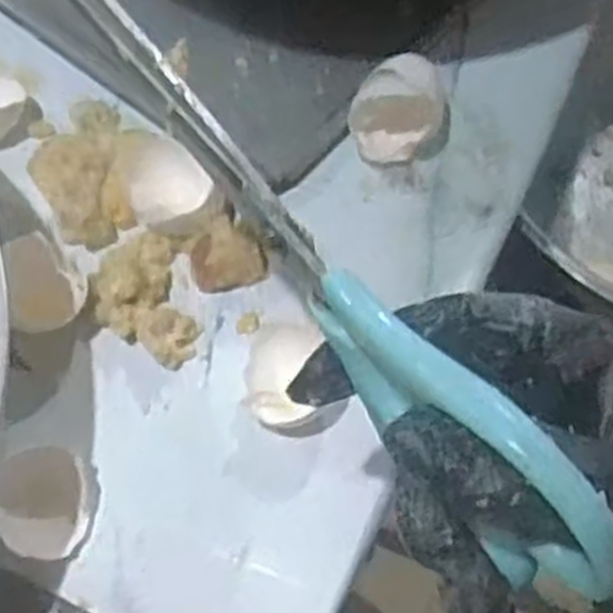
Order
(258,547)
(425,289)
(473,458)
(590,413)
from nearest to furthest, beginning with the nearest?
(473,458) → (590,413) → (258,547) → (425,289)

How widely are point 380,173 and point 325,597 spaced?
0.653 feet

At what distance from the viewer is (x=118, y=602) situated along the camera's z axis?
0.366m

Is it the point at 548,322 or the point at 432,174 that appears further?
the point at 432,174

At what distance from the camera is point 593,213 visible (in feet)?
1.995

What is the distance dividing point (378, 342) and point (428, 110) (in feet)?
0.725

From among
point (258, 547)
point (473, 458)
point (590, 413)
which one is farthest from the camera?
point (258, 547)

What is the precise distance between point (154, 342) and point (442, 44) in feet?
0.700

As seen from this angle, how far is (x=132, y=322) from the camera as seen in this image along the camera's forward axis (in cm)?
40.4

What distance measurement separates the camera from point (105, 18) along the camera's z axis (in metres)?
0.488

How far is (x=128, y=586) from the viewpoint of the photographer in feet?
1.212

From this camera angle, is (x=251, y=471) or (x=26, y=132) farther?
(x=26, y=132)

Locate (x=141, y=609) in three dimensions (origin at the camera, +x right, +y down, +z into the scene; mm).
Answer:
(-62, 114, 365)

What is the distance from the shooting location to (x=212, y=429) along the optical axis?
39.6cm

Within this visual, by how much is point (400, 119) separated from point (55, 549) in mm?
233

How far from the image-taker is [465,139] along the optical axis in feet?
1.512

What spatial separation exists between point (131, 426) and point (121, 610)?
7.3 cm

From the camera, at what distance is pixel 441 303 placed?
258 mm

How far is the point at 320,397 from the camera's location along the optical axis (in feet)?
0.896

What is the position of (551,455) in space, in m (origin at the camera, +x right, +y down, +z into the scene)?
(0.053, 0.032, 0.204)

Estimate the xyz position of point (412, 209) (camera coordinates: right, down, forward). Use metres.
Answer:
(0.050, -0.046, 0.445)

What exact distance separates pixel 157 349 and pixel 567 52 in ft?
0.873

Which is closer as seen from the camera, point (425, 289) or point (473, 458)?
point (473, 458)
